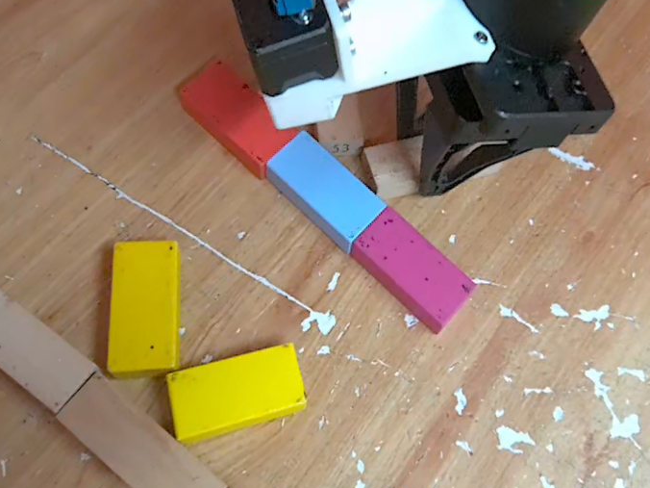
In the camera's frame, moving the yellow block at <227, 395> to where the magenta block at <394, 250> is takes 0.076 meters right, 0.061 meters up and 0.037 meters forward.
If the orange block at <227, 106> were picked up and set down at the magenta block at <394, 250>, it would have traveled across the image to the right.
In image terms, the vertical direction the orange block at <227, 106> must move to reach the yellow block at <227, 395> is down.
